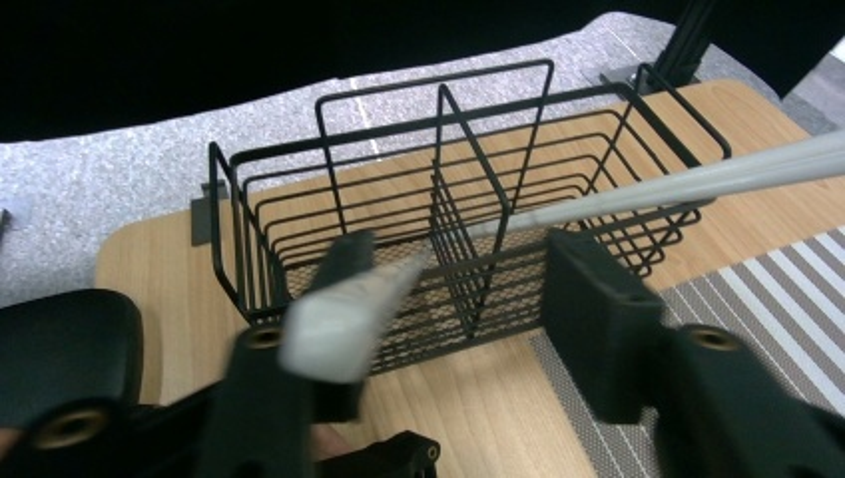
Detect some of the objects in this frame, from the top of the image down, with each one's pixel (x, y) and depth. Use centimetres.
- striped placemat: [788, 303], 29.2 cm
- black chair: [86, 343], 25.8 cm

